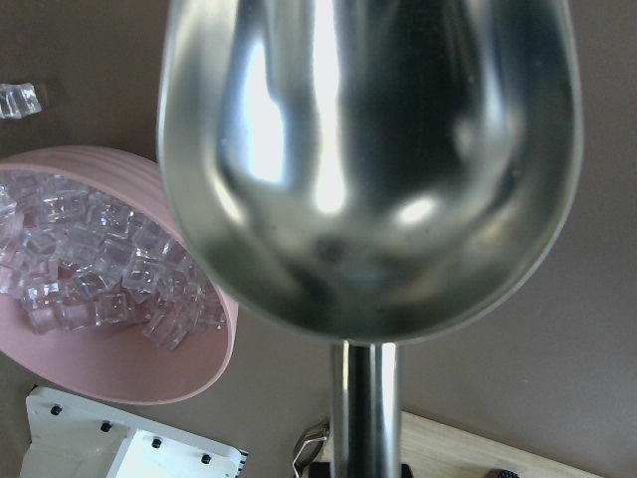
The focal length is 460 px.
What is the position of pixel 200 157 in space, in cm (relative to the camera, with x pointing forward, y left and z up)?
(11.1, 2.9, 1.9)

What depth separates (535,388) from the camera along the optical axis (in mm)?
412

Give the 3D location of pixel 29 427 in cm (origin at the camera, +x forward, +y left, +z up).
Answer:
(58.7, 37.2, -24.4)

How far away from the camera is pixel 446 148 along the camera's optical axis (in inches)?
4.47

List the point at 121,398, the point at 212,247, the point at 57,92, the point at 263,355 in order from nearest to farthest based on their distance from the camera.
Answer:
the point at 212,247, the point at 57,92, the point at 121,398, the point at 263,355

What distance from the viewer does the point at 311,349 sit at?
1.395 feet

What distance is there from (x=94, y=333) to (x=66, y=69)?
0.199 m

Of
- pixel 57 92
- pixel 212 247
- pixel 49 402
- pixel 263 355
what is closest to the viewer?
pixel 212 247

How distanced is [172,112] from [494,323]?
333 mm

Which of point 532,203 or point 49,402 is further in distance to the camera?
point 49,402

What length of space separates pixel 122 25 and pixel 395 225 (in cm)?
25.5

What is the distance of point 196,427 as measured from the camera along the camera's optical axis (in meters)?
0.531

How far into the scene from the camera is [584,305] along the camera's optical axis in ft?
1.155

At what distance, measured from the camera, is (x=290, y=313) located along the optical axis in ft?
0.345

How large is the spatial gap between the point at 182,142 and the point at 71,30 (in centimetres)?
24.3

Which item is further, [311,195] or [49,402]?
[49,402]

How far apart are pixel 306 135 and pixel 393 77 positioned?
0.026 m

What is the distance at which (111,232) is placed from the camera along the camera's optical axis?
29.4 centimetres

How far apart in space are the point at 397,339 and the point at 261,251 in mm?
37

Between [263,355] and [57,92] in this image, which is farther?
[263,355]

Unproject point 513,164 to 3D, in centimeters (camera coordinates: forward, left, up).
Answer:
(11.0, -4.6, 1.7)

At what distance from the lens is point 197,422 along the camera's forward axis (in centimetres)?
52.4

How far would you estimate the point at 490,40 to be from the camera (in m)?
0.112
